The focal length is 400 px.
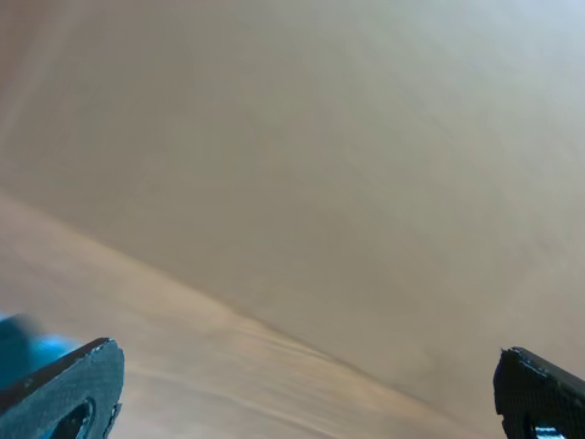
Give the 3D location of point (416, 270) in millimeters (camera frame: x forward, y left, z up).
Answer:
(661, -210, -86)

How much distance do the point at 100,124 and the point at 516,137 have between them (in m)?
0.550

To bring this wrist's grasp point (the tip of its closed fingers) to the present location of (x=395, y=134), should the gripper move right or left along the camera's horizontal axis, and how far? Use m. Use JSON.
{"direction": "right", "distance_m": 0.134}

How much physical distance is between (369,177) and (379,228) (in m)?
0.093

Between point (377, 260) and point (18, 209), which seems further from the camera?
point (377, 260)

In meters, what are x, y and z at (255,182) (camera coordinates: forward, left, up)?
(0.534, 0.049, 0.050)

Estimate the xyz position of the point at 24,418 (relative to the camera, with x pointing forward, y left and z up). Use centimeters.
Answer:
(6.6, 4.4, -3.3)

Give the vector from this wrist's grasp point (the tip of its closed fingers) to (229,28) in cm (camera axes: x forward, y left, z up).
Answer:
(33.6, 7.1, 24.0)

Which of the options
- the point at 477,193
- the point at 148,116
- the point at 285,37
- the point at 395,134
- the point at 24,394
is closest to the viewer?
the point at 24,394

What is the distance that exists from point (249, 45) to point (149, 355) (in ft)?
1.231

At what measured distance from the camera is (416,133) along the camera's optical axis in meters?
0.527

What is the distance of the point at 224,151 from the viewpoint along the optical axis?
50.6cm

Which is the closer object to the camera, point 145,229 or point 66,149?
point 66,149

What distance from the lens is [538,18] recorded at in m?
0.467

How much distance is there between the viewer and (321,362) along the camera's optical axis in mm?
700

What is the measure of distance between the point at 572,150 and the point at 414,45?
31.7cm

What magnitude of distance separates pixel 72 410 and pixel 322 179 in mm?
483

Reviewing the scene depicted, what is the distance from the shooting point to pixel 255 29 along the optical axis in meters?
0.435

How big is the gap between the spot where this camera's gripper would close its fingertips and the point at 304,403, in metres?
0.558

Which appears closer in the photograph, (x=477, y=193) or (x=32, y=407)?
(x=32, y=407)

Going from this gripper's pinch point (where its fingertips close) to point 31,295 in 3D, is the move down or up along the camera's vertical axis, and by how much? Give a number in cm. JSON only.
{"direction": "down", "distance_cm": 4.7}

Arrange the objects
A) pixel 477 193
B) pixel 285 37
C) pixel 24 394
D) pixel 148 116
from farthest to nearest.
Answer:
pixel 477 193
pixel 148 116
pixel 285 37
pixel 24 394

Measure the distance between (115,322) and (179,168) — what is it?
7.88 inches

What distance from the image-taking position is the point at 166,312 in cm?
54.0

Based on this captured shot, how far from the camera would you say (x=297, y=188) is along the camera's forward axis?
54.8 centimetres

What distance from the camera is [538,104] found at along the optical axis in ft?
1.733

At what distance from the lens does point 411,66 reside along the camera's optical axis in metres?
0.478
